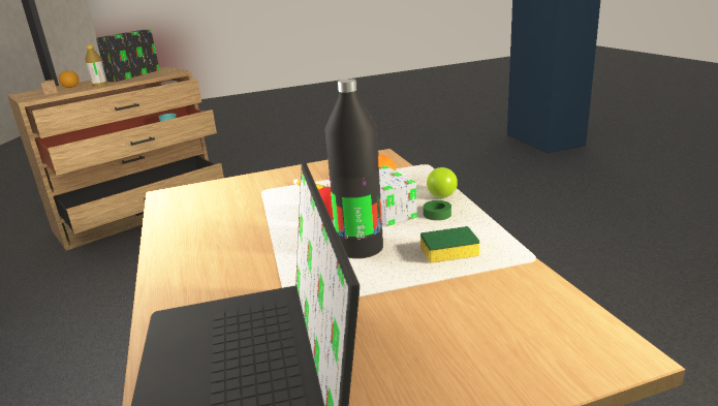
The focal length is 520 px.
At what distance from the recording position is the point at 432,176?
1130 mm

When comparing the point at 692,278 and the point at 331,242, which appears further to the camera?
the point at 692,278

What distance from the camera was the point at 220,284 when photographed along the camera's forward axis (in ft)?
2.951

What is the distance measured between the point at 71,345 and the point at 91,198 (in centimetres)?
93.2

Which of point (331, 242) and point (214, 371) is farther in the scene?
point (214, 371)

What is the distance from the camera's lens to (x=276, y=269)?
0.934 m

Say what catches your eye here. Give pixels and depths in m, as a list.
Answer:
- laptop (258,349): 0.716 m
- ball (441,182): 1.117 m
- bottle (354,174): 0.876 m
- sponge (449,244): 0.906 m

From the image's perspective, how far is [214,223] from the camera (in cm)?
112.3

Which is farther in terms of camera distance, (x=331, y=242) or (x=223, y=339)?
(x=223, y=339)

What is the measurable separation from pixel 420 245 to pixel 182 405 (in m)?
0.488

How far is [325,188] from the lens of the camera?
107.6cm

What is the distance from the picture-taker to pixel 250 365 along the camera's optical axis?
690 millimetres

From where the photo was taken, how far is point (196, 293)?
0.878 metres

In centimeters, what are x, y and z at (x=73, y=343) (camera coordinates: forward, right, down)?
(176.9, -96.5, 47.6)

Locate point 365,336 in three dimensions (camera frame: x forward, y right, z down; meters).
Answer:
(0.750, 0.009, 0.189)

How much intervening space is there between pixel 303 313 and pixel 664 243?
6.072 feet

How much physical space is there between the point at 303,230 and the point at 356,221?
0.169 m

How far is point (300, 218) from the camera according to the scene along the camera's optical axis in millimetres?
794
